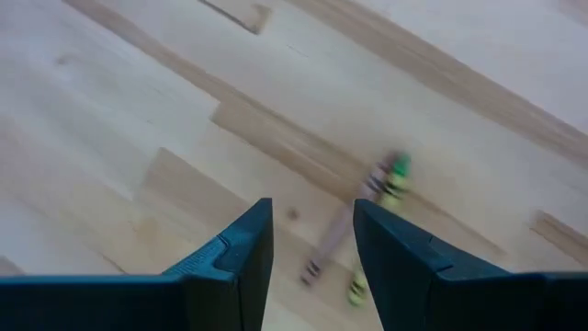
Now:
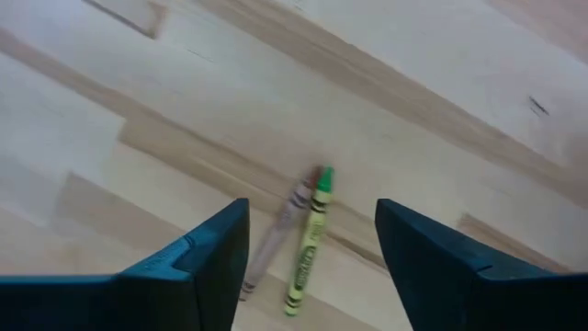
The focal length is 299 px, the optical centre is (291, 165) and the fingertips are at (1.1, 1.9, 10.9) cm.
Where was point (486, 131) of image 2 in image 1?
[563, 130]
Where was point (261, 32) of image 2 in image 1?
[352, 32]
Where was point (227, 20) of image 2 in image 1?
[323, 21]
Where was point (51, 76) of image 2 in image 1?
[162, 62]
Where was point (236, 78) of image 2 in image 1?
[326, 70]
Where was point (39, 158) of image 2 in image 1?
[138, 134]
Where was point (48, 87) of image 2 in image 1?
[157, 71]
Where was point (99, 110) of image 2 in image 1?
[199, 94]
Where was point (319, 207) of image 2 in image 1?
[394, 191]
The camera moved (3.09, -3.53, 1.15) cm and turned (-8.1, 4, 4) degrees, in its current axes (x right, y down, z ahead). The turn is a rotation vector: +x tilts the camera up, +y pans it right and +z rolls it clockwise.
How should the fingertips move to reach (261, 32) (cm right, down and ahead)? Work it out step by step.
In image 1: (352, 32)
Lens distortion: small
Corrected for the turn = (352, 32) rotated by (8.1, -4, -4) degrees = (323, -24)
Parallax in x = 323 − 261 = 62 px
Pixels from centre = 323 − 291 = 32 px
Depth = (focal length × move right − pixels from centre × move ahead) / parallax = (299 × 3.09 − 32 × 1.15) / 62 = (923.91 − 36.8) / 62 = 887.11 / 62 = 14.3 cm
Right of the camera = (x − centre x) × depth / focal length = (261 − 291) × 14.3 / 299 = -1.4 cm
Down from the camera = (y − centre y) × depth / focal length = (32 − 165) × 14.3 / 299 = -6.4 cm
From the fingertips = (right, down, depth) − fingertips = (-1.4, -6.4, 14.3) − (1.1, 1.9, 10.9) = (-2.5, -8.3, 3.4) cm
If I closed now, would that point be between the fingertips? no
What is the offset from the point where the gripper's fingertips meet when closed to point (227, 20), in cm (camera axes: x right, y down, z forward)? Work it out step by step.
In image 1: (323, 21)
Lens distortion: small
Corrected for the turn = (323, 21) rotated by (8.1, -4, -4) degrees = (291, -36)
Parallax in x = 291 − 227 = 64 px
Pixels from centre = 291 − 291 = 0 px
Depth = (focal length × move right − pixels from centre × move ahead) / parallax = (299 × 3.09 − 0 × 1.15) / 64 = (923.91 − 0) / 64 = 923.91 / 64 = 14.4 cm
Right of the camera = (x − centre x) × depth / focal length = (227 − 291) × 14.4 / 299 = -3.1 cm
Down from the camera = (y − centre y) × depth / focal length = (20 − 165) × 14.4 / 299 = -7.0 cm
From the fingertips = (right, down, depth) − fingertips = (-3.1, -7.0, 14.4) − (1.1, 1.9, 10.9) = (-4.2, -8.9, 3.5) cm
If I closed now, would that point be between the fingertips? no
